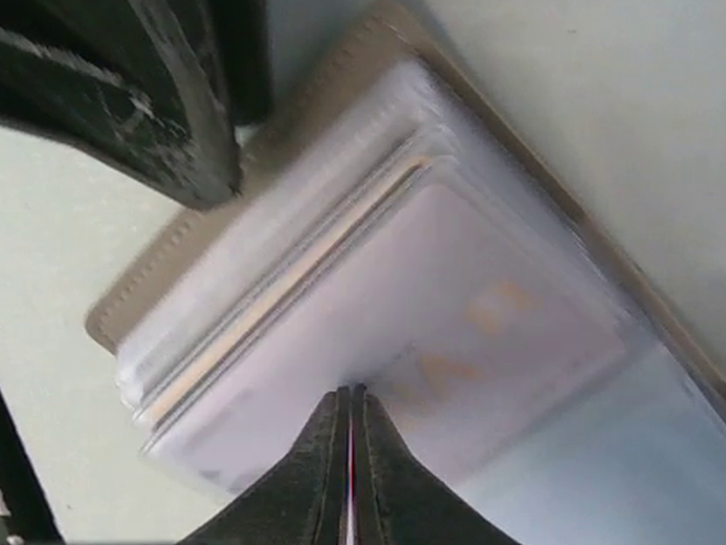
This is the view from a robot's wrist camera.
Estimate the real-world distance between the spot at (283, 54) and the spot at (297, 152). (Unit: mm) around 20 millimeters
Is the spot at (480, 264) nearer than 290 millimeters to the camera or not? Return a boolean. true
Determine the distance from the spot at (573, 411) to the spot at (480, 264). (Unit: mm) around 38 millimeters
